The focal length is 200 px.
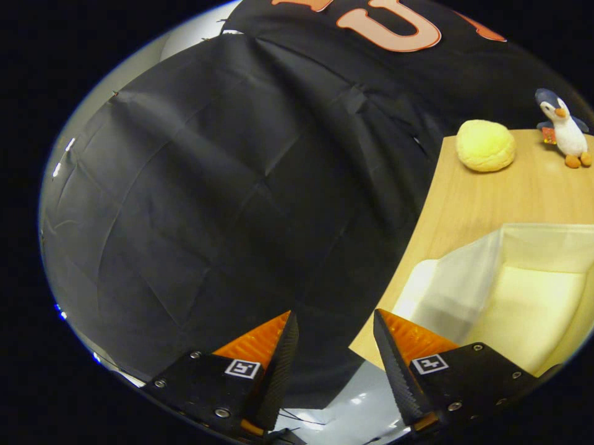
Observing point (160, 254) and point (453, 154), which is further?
point (160, 254)

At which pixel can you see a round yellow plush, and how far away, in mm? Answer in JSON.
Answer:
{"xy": [486, 145], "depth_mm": 268}

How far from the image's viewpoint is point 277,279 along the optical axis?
70.8cm

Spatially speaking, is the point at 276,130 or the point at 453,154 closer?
the point at 453,154

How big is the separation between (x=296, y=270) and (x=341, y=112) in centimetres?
76.7

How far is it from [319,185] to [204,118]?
0.531 metres

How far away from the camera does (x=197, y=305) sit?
0.595 m

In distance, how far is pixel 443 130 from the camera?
0.676m

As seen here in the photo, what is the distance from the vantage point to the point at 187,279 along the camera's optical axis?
586mm

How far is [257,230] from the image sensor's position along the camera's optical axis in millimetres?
675

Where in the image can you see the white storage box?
(538, 290)

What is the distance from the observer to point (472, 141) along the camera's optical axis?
0.298 metres

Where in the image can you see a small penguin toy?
(563, 127)

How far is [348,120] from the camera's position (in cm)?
75.3

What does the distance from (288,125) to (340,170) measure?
29.5cm

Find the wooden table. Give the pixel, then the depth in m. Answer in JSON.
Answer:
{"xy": [473, 204], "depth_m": 0.337}

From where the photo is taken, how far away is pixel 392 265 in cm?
96.0

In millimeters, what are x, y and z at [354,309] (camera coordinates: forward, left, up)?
(857, -260, -481)

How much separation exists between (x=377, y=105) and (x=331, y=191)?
50.6cm

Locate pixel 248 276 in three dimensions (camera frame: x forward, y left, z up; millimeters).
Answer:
(666, 173, -210)

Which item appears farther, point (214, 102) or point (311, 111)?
point (311, 111)
